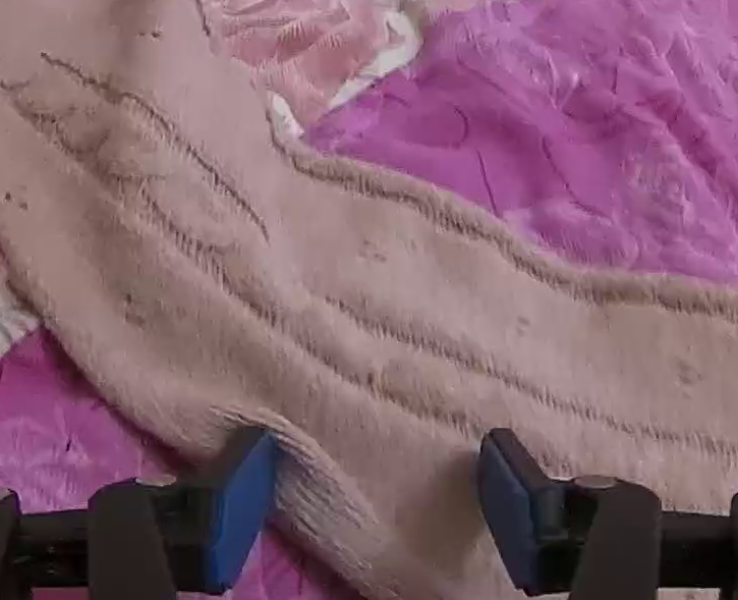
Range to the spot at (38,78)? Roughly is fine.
22 cm
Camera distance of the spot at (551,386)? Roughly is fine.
19 cm
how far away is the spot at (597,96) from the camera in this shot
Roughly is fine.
26 cm
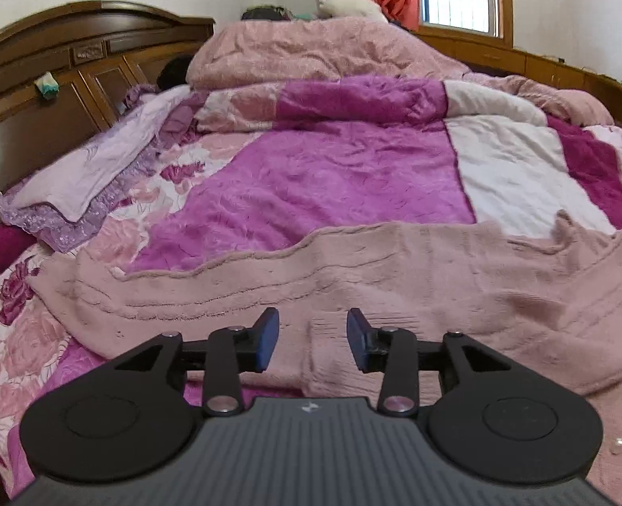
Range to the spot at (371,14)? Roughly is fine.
164 cm
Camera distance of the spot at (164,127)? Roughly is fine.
62 cm
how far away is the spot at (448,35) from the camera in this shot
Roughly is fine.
164 cm
